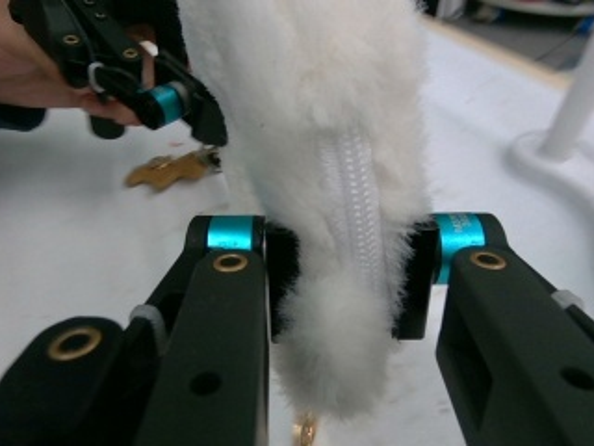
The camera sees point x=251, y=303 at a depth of 0.06 metres.
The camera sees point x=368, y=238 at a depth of 0.09 metres.
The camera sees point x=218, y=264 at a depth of 0.08 metres.
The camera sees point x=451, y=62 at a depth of 0.45 metres.
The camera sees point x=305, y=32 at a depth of 0.08 metres.
